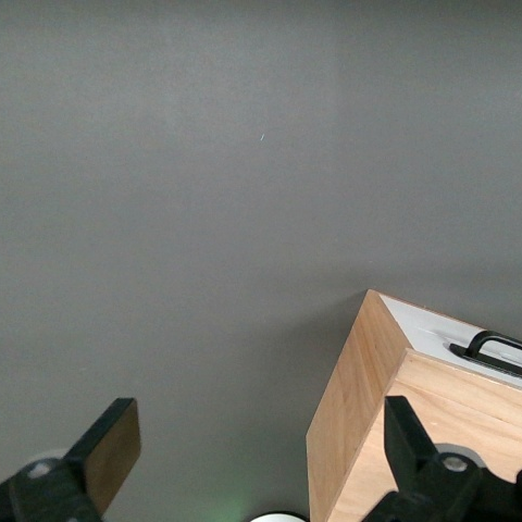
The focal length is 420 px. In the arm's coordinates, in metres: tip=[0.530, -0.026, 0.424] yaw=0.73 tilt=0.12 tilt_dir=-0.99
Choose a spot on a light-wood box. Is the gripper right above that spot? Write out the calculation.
Light-wood box: pixel (521, 426)
Where the gripper would land: (287, 246)
Gap right in the picture ≈ 0.234 m
Gap up in the picture ≈ -0.151 m
Picture right, in the arm's axes = (cos(yaw), sin(yaw)) = (cos(0.73), sin(0.73)) = (0.745, 0.667)
Picture up, in the arm's axes = (-sin(yaw), cos(yaw)) = (-0.667, 0.745)
Move = gap right × picture right + gap up × picture up = 0.234 × (0.745, 0.667) + (-0.151) × (-0.667, 0.745) = (0.275, 0.044) m
New position = tip + move = (0.530, -0.026) + (0.275, 0.044) = (0.805, 0.018) m
Distance to move = √(0.275² + 0.044²) = 0.278 m
Lined up (within 0.02 m)? 0.278 ≥ 0.02, so no
